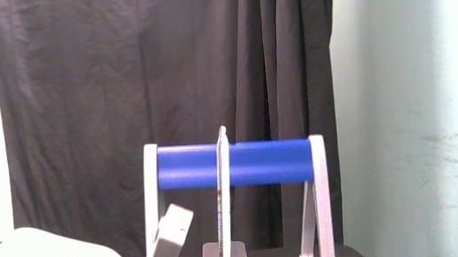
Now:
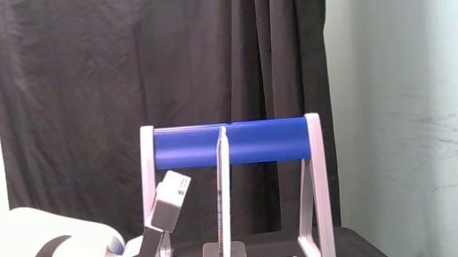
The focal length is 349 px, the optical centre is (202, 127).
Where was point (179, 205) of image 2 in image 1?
[181, 243]
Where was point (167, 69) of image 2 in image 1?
[172, 77]
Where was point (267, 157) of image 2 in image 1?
[271, 180]
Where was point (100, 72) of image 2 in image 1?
[105, 79]
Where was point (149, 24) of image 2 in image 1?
[155, 32]
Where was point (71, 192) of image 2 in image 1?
[74, 197]
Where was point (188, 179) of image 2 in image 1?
[190, 214]
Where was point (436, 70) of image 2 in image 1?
[442, 89]
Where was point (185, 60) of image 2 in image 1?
[190, 69]
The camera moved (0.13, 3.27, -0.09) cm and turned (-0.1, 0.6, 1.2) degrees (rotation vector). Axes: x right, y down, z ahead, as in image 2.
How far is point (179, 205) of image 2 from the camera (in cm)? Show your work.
Same point in image 1: (181, 243)
Lens distortion: small
Corrected for the turn = (181, 243) rotated by (0.1, -0.6, -1.2) degrees = (180, 243)
Disparity in y = 243 - 205 = 38 px
Pixels from centre = 243 - 127 = 116 px
Depth = (focal length · move down - pixels from centre · move ahead) / disparity = (349 · 3.27 - 116 · (-0.09)) / 38 = (1141.23 - (-10.44)) / 38 = 1151.67 / 38 = 30.3 cm
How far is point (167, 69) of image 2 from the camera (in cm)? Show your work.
Same point in image 1: (172, 77)
Lens distortion: small
Corrected for the turn = (172, 77) rotated by (0.1, -0.6, -1.2) degrees = (167, 77)
Disparity in y = 77 - 69 = 8 px, too small to triangulate
Estimated depth ≈ 126.5 cm
